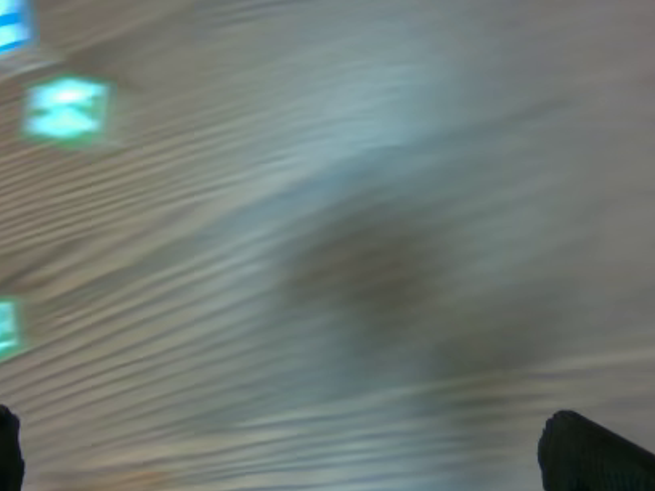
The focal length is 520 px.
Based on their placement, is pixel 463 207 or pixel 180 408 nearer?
pixel 463 207

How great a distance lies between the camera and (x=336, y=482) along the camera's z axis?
0.274 meters

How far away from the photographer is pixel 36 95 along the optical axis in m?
0.271

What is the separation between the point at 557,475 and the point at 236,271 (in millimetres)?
199

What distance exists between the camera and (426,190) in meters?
0.259

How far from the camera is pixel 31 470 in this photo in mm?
290

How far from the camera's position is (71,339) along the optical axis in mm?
281

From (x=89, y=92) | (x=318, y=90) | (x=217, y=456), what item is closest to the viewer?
(x=89, y=92)

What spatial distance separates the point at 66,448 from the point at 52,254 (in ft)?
0.366

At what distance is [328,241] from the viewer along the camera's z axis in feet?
0.868

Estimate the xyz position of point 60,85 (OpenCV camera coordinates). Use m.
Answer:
(-0.126, -0.075, 0.237)

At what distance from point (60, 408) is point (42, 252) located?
0.292ft

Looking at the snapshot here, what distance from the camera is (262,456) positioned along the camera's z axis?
10.90 inches

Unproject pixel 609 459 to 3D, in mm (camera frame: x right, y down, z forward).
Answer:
(42, 32, 80)

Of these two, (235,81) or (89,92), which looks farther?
(235,81)

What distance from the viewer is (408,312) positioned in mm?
264

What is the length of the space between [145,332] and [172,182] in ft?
0.273

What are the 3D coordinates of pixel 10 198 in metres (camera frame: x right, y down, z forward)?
(-0.176, -0.026, 0.277)

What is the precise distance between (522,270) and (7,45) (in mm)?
271

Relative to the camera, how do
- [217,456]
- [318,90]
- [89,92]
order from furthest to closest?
[217,456] > [318,90] > [89,92]

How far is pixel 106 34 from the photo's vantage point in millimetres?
265

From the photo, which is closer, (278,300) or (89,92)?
(89,92)

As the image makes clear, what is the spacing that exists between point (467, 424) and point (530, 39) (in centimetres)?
18.9
